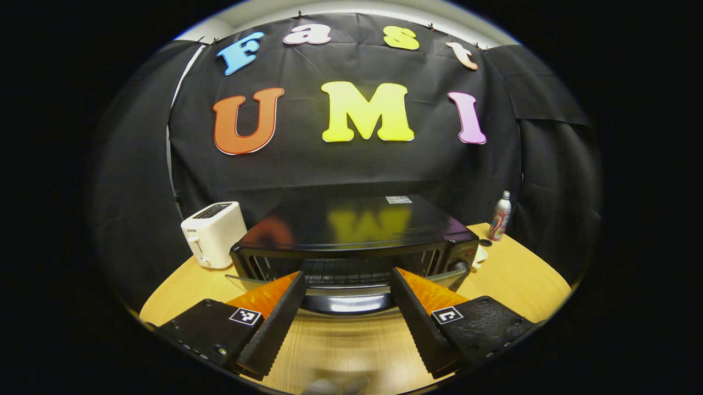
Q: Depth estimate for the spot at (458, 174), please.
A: 23.4 inches.
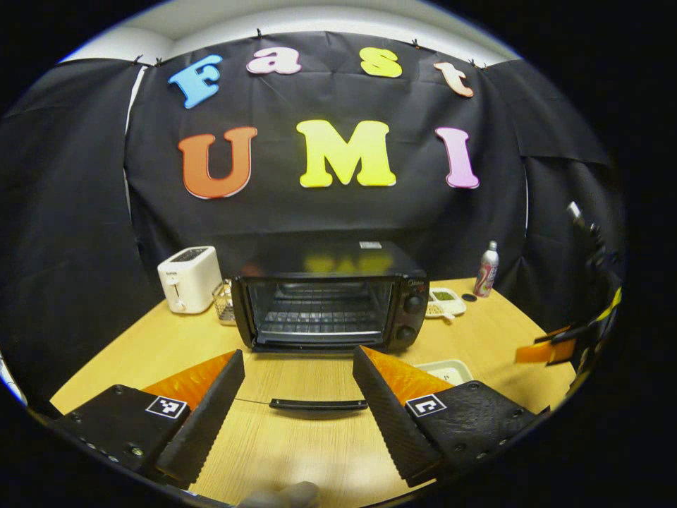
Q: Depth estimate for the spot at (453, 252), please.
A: 31.7 inches.
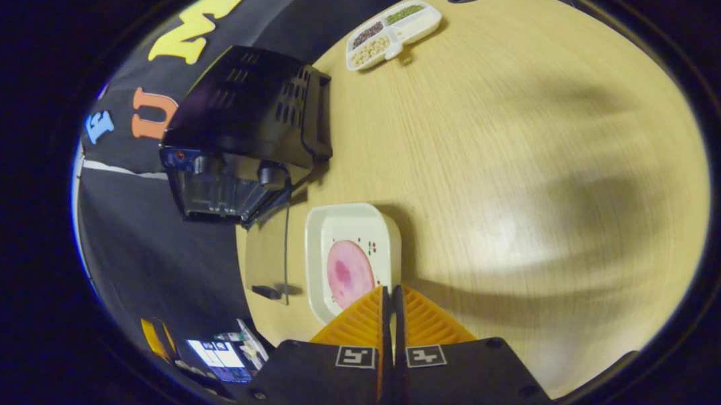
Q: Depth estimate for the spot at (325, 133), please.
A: 10.9 inches.
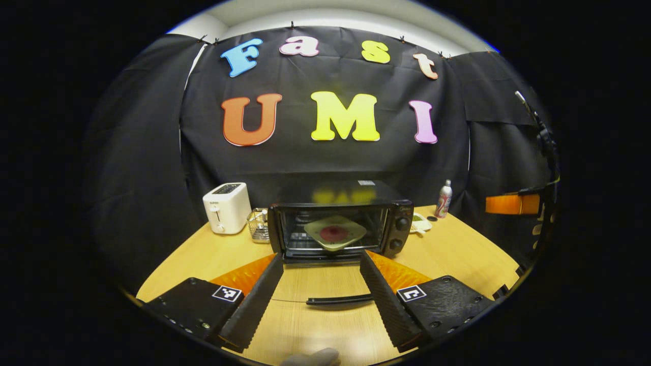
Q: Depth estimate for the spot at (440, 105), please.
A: 25.6 inches.
